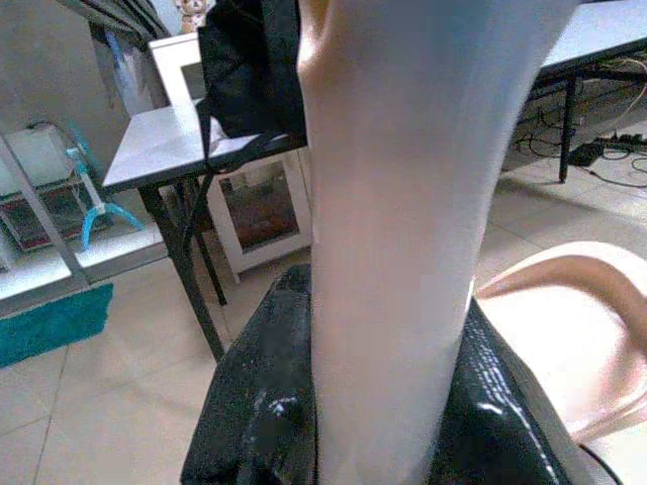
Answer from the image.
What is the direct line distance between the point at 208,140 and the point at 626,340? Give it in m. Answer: Around 0.660 m, point to point.
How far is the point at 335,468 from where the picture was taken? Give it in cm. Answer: Approximately 6.6 cm.
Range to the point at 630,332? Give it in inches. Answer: About 21.4 in.
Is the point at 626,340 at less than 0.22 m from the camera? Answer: no
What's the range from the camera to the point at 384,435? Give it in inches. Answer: The depth is 2.4 in.
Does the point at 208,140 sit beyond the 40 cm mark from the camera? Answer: yes
